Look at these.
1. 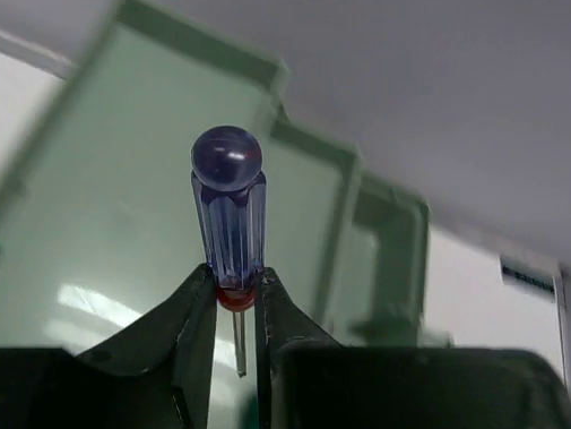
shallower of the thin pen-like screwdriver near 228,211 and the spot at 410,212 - the thin pen-like screwdriver near 228,211
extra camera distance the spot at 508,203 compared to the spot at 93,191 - 331 millimetres
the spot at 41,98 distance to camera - 572 millimetres
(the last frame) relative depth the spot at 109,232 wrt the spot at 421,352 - 303 millimetres
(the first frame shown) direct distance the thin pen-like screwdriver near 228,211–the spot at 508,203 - 659 millimetres
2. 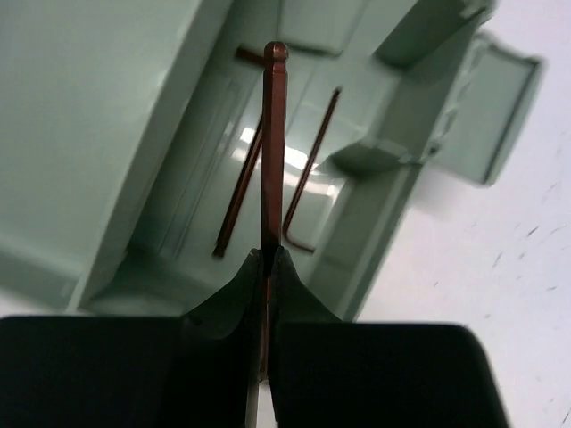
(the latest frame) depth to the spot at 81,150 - 168 millimetres
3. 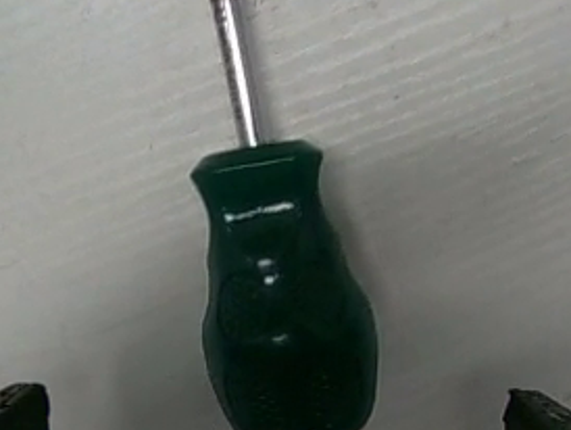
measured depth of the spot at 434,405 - 182 millimetres
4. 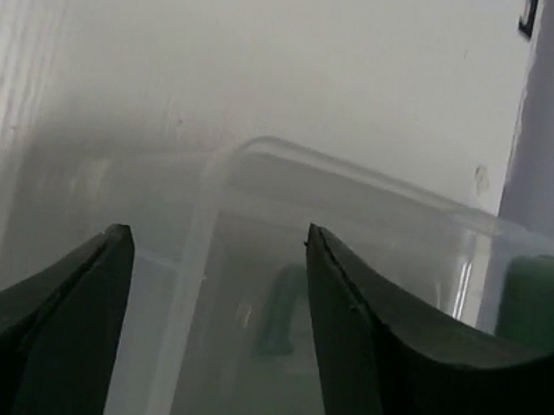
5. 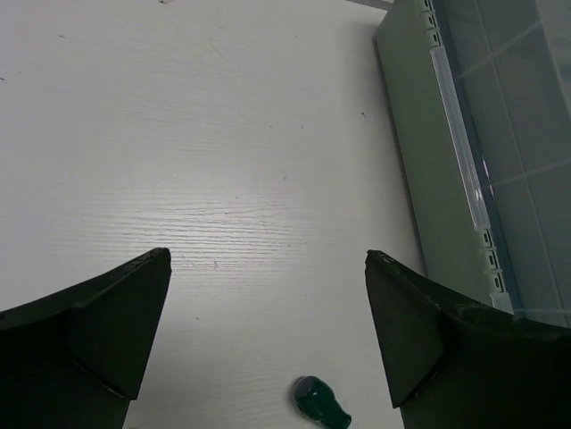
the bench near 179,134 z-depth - 356 millimetres
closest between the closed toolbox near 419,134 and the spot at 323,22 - the closed toolbox near 419,134
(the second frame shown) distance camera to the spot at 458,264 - 330 millimetres
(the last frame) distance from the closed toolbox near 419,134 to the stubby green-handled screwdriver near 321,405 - 294 millimetres
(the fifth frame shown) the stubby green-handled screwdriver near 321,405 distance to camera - 319 millimetres
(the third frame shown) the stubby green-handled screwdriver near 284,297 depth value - 150 millimetres
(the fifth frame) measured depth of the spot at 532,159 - 280 millimetres
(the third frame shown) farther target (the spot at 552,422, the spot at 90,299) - the spot at 90,299
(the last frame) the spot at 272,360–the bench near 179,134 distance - 242 millimetres
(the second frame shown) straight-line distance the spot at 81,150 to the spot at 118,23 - 64 millimetres
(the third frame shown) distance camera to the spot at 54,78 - 168 millimetres
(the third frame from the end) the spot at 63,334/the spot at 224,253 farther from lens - the spot at 63,334
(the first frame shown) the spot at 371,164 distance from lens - 670 millimetres
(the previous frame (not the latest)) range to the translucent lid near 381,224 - 423 millimetres
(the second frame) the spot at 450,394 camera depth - 30 millimetres
